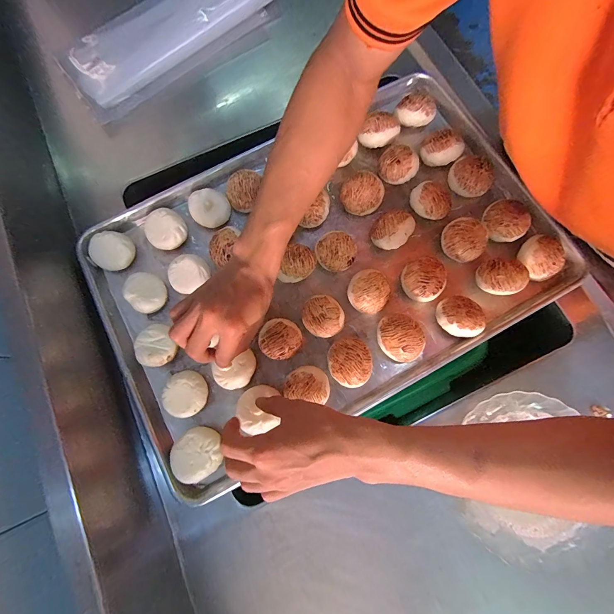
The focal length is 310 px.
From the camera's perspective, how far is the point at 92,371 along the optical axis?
47.3 cm

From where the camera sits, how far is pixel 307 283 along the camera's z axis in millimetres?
442

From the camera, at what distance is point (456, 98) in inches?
19.38

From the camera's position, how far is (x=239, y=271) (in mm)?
325

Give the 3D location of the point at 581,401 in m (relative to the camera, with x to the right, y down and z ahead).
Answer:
(0.367, 0.127, 0.414)

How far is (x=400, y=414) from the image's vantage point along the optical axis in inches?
18.29

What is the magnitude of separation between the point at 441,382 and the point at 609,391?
0.203 m

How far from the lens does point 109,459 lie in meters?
0.419

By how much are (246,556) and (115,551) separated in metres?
0.148

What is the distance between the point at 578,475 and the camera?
22.6cm

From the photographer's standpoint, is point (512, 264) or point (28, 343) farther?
point (28, 343)

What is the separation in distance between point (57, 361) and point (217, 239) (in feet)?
0.987

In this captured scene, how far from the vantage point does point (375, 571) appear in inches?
14.35

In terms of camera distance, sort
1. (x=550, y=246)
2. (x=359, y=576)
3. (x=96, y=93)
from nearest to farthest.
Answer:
(x=359, y=576)
(x=550, y=246)
(x=96, y=93)

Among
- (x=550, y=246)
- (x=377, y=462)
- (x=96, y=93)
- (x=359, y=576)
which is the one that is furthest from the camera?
(x=96, y=93)

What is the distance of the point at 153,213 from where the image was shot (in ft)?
1.443

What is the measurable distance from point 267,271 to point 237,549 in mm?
336

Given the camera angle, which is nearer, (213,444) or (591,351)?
(213,444)

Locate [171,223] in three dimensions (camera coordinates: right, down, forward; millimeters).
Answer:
(-189, -117, 433)

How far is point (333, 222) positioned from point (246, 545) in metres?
0.442

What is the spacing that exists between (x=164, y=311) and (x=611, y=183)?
1.598 ft

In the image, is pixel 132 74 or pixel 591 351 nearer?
pixel 591 351

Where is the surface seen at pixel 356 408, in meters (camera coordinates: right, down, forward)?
(0.061, 0.124, 0.379)
